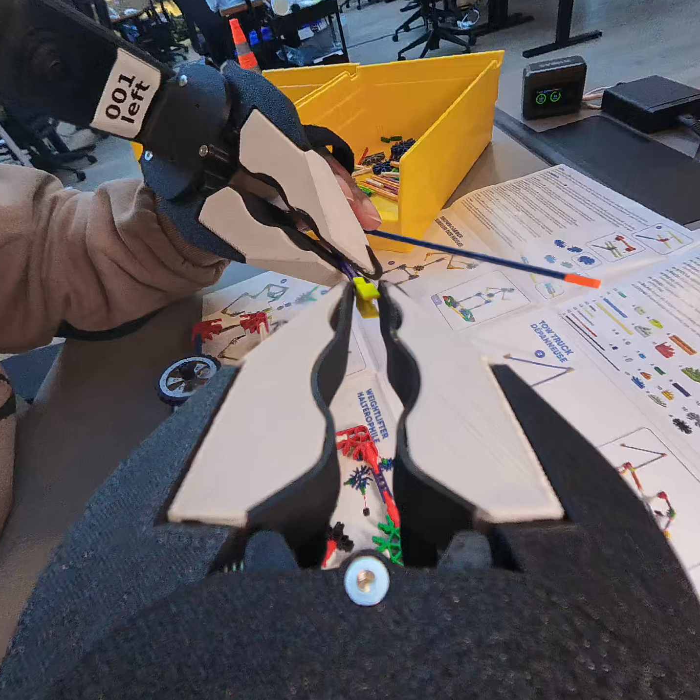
Okay, the long blue rod @ 471,255 versus the yellow clip @ 365,294: which one's closer to the camera? The yellow clip.
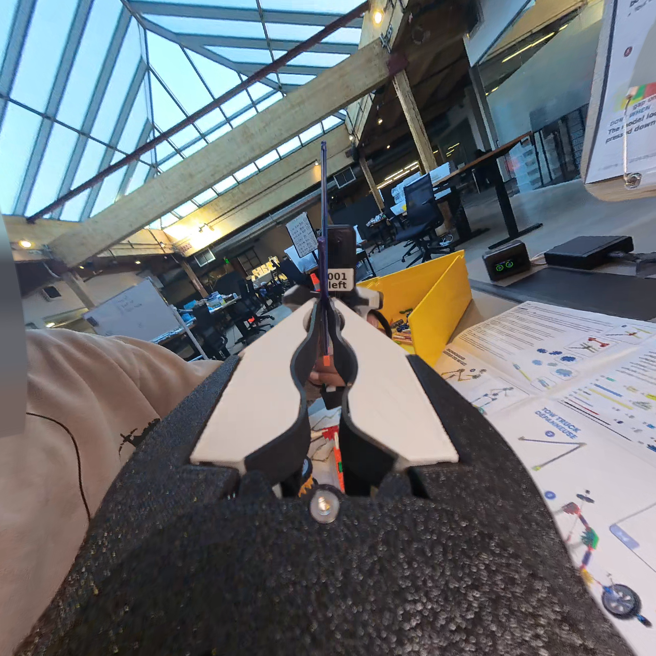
Okay, the upright blue rod @ 324,248 versus pixel 156,353: which one's closer to the camera? The upright blue rod @ 324,248.
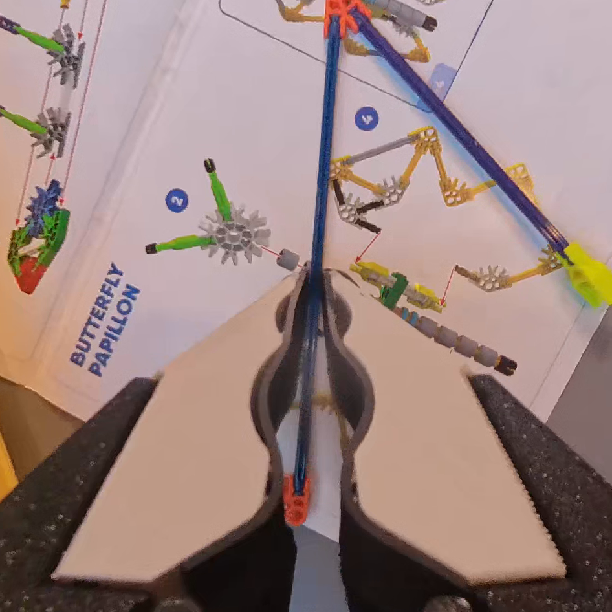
Okay, the yellow-green connector @ 592,274 versus pixel 415,448: which one's closer to the camera? Pixel 415,448.
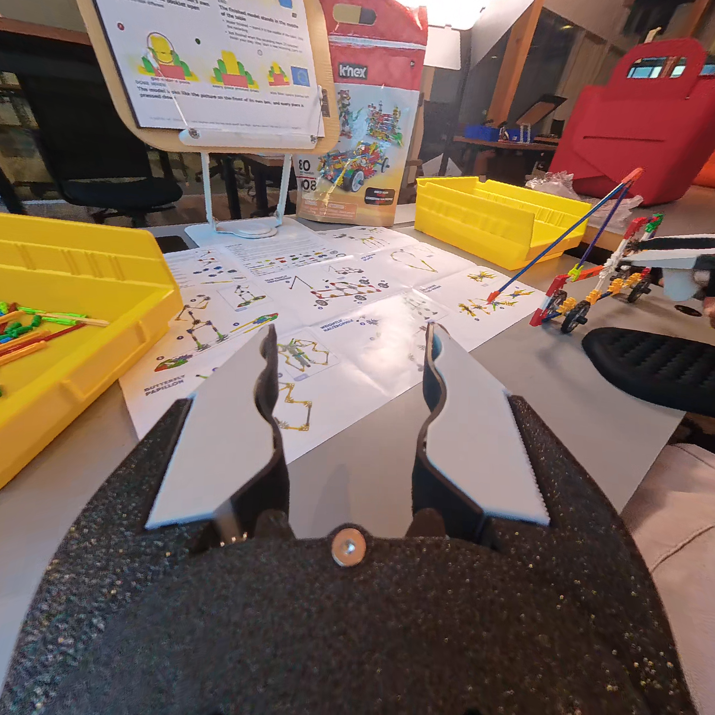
Okay, the document stand @ 240,228 versus pixel 467,129: which one's closer to the camera? The document stand @ 240,228.
